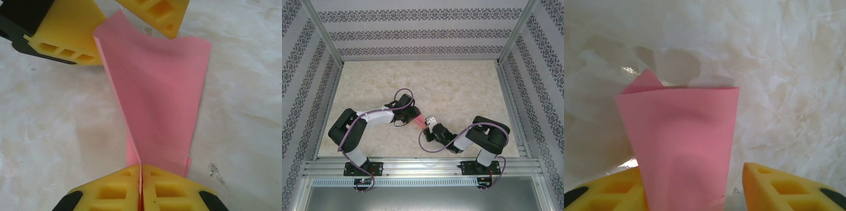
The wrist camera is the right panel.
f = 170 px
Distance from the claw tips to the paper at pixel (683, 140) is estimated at 20 mm.
